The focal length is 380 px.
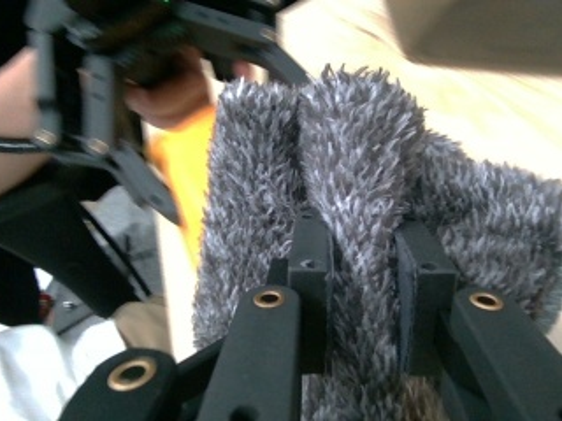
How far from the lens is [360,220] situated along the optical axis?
0.283 ft

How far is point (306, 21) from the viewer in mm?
472

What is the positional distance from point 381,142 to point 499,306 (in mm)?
44

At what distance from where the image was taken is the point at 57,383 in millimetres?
322

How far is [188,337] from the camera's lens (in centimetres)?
23.8

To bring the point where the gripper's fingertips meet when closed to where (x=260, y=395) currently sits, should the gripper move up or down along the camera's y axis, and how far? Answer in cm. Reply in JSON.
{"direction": "down", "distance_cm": 1.7}

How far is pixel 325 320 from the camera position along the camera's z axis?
7.5cm

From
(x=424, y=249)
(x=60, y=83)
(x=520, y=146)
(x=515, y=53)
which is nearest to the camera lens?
(x=424, y=249)

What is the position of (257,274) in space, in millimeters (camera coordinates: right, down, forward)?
(-6, 18, 106)

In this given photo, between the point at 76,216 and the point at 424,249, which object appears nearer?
the point at 424,249

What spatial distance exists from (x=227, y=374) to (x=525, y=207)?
0.257 ft

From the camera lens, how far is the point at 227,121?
0.343ft

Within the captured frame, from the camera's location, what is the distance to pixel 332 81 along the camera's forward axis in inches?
3.72

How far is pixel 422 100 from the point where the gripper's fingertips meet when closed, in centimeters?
21.6

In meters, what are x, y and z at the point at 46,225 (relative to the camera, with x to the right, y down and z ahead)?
(-0.251, 0.016, 0.436)

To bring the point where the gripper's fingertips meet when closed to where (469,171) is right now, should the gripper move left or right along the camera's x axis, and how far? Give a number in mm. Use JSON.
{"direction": "right", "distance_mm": 27}

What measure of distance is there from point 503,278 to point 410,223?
2.7 cm

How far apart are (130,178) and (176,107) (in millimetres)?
75

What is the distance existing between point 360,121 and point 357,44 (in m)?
0.33

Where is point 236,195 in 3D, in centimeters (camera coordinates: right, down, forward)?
(-1.2, -0.4, 10.7)

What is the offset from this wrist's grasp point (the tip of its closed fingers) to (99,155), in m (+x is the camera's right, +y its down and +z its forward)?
(-0.098, -0.030, 0.062)

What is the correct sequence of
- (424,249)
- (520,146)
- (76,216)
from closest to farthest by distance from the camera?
(424,249), (520,146), (76,216)

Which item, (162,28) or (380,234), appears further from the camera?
(162,28)

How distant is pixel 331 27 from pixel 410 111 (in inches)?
15.38

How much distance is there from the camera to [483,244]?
90 mm

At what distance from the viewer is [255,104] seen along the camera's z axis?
0.334 ft

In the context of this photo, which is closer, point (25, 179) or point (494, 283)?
point (494, 283)
